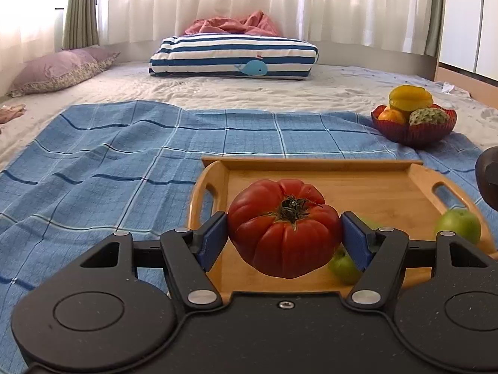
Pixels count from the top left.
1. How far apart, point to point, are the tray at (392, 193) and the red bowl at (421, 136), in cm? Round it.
Straight line: 24 centimetres.
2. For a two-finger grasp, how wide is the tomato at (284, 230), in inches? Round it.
That'd be about 2 inches.
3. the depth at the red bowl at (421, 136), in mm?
The camera is 565 millimetres from the red bowl at (421, 136).
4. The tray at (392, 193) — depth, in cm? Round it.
Somewhere near 39 centimetres.
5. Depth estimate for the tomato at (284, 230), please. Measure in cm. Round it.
Around 13 centimetres.
